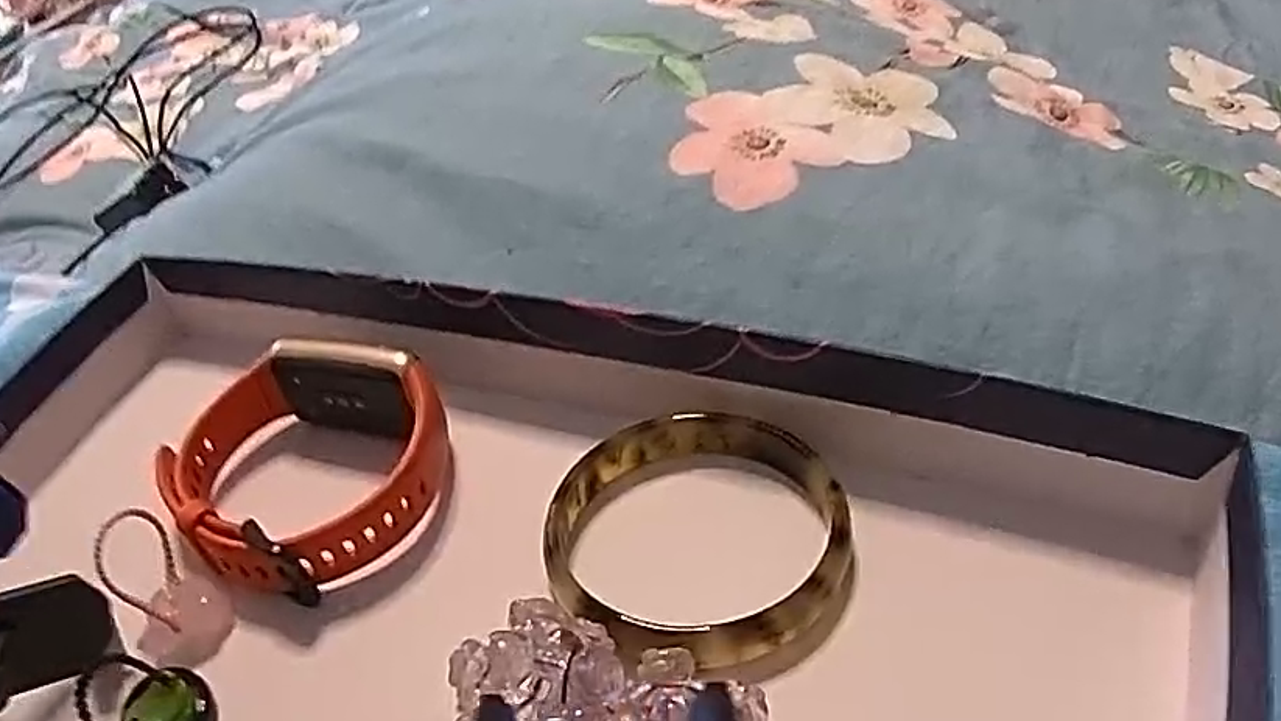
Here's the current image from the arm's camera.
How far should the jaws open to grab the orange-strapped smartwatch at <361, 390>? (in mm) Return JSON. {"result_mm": 65}
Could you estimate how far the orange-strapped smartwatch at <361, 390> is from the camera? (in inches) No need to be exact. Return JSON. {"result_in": 9}
